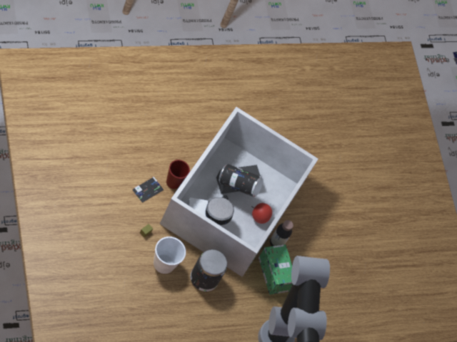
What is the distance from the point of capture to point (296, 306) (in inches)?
176.54

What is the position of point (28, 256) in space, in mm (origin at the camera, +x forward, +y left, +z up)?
(4636, 591, -252)

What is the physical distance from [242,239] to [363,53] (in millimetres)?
864

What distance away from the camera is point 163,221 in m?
4.771

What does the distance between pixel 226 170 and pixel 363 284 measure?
55.9cm

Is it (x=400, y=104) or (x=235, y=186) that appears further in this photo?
(x=400, y=104)

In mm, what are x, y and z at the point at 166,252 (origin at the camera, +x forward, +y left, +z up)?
(4734, 188, -246)

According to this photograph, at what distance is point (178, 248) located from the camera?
4.693m

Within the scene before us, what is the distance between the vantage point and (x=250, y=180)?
4.773 meters

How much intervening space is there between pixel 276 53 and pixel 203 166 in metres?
0.535

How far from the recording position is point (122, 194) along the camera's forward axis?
4.811m

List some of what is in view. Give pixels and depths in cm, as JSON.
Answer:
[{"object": "box", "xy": [276, 268], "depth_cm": 473.2}, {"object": "jar", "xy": [208, 270], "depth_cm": 462.3}]

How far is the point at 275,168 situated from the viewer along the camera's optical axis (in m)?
4.978

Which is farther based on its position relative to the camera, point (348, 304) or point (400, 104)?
point (400, 104)

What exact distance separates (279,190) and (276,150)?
0.135 m

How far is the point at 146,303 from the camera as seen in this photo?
4.657 meters

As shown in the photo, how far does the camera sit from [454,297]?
4927mm
